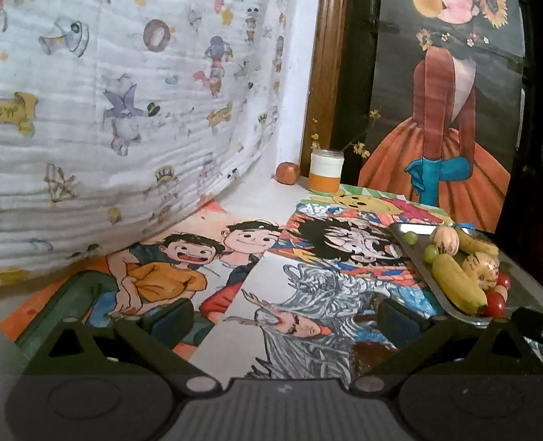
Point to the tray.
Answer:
(531, 284)

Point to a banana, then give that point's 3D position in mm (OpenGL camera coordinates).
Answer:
(457, 284), at (207, -71, -268)

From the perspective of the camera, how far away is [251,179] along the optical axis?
66.2 centimetres

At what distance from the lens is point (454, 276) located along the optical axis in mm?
279

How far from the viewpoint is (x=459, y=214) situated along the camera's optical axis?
0.917m

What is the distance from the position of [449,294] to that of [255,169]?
51.2 centimetres

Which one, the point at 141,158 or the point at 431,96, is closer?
the point at 141,158

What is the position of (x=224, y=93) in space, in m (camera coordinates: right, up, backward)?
(-0.069, 0.185, -0.388)

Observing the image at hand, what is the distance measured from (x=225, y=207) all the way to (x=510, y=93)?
43.29 inches

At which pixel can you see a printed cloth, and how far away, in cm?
(109,98), 20.4 cm

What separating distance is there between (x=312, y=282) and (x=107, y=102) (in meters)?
0.265

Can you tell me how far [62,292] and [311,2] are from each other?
2.944 feet

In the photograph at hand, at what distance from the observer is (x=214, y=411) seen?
0.047m

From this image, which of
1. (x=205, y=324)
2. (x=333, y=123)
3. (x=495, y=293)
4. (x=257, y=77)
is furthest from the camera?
(x=333, y=123)

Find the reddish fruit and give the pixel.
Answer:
[287, 172]

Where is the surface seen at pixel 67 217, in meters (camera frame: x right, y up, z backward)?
(-0.167, 0.005, -0.191)

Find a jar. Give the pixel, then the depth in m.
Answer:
(326, 170), 0.694 m

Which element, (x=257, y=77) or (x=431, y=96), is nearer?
(x=257, y=77)

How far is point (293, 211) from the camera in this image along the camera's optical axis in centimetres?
54.7

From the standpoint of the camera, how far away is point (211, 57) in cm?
32.7

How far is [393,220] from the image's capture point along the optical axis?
528 millimetres

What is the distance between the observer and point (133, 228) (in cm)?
27.4
